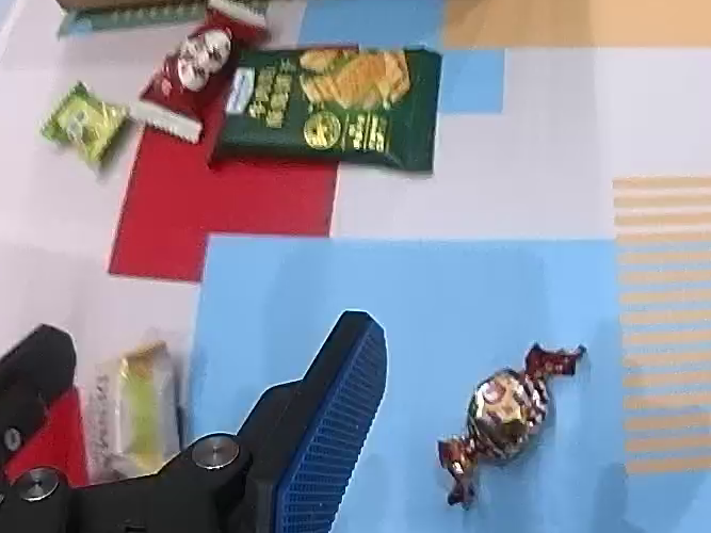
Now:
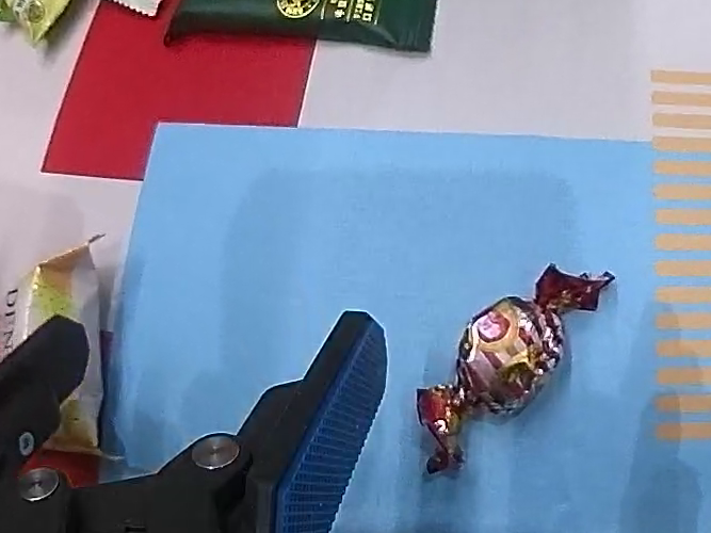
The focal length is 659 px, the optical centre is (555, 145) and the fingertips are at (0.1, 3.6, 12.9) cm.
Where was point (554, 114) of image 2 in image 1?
[535, 220]
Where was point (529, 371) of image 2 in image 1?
[522, 425]
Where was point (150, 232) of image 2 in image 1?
[210, 327]
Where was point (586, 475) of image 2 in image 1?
[574, 504]
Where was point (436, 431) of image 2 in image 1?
[453, 471]
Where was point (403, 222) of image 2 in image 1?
[418, 312]
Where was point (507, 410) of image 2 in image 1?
[508, 455]
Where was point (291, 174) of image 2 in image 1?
[324, 276]
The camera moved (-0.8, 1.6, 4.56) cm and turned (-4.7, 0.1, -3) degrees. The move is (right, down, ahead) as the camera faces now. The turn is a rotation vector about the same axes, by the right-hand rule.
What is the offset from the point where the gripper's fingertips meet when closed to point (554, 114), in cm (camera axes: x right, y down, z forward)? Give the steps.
Match in image 1: (535, 220)
Lens distortion: small
Without the rotation = (535, 220) rotated by (4.7, -0.1, 3) degrees = (532, 164)
Shift in y = 164 - 114 = 50 px
Pixels from centre = 164 - 145 = 19 px
Depth = (focal length · move down - pixels from centre · move ahead) / shift = (659 · 1.6 - 19 · 4.56) / 50 = (1054.4 - 86.64) / 50 = 967.76 / 50 = 19.4 cm
Right of the camera = (x - centre x) · depth / focal length = (554 - 555) · 19.4 / 659 = 0.0 cm
Down from the camera = (y - centre y) · depth / focal length = (114 - 145) · 19.4 / 659 = -0.9 cm
Offset = (right, down, depth) - fingertips = (0.0, -0.9, 19.4) - (0.1, 3.6, 12.9) = (-0.1, -4.5, 6.5) cm
Between the fingers? no
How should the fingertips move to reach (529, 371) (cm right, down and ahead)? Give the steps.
Match in image 1: (522, 425)
Lens distortion: too large to triangulate
Depth by eye ≈ 14.0 cm
Right of the camera ≈ -0.6 cm
Down from the camera ≈ 5.0 cm
Offset = (right, down, depth) - fingertips = (-0.6, 5.0, 14.0) - (0.1, 3.6, 12.9) = (-0.7, 1.4, 1.1) cm
Between the fingers? maybe
